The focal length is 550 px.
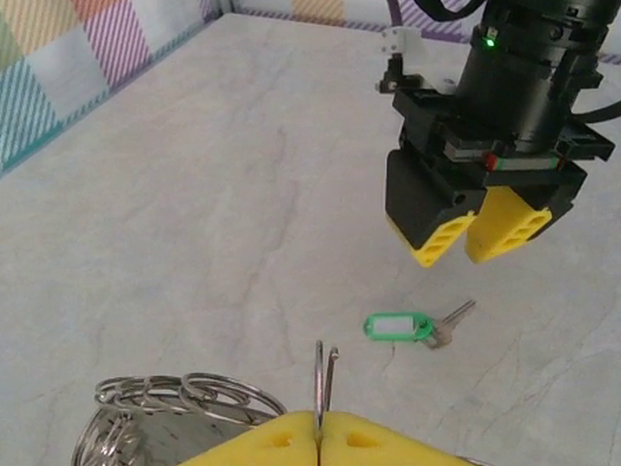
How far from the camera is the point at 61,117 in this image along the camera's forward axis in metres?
0.679

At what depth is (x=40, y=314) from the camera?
44.1 cm

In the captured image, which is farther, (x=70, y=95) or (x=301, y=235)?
(x=70, y=95)

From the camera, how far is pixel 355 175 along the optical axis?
1.706 ft

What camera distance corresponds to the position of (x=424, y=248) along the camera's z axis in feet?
0.965

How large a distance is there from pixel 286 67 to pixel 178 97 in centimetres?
14.0

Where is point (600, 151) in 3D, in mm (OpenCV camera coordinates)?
(148, -41, 275)

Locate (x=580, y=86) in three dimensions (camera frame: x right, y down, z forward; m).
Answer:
(0.122, -0.066, 0.243)

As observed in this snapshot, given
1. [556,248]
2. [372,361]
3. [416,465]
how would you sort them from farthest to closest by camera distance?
[556,248] > [372,361] > [416,465]

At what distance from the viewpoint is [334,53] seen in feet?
2.300

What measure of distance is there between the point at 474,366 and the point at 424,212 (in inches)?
5.42

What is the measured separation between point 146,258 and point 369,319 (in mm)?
205

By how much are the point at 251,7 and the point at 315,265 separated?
0.585m

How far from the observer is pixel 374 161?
0.531 meters

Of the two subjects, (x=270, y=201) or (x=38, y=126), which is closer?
(x=270, y=201)

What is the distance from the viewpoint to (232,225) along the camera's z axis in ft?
1.607

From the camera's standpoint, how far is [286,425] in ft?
0.273

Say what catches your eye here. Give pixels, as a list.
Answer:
- thin keyring [320, 380]
